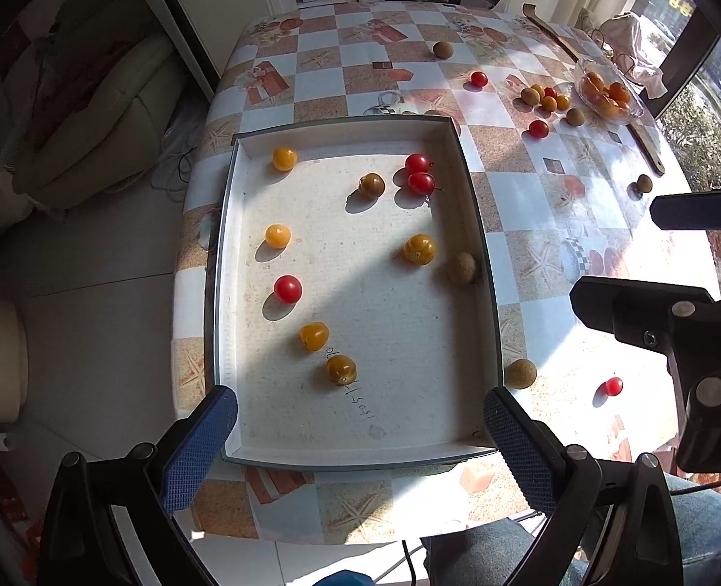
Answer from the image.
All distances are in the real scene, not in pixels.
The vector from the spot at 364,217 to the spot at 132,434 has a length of 114 cm.
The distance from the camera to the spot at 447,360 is 22 cm.
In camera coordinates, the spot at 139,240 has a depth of 93 cm.
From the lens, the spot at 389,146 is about 27 cm away.
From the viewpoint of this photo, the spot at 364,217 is 25 cm away.
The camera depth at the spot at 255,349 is 23 cm.
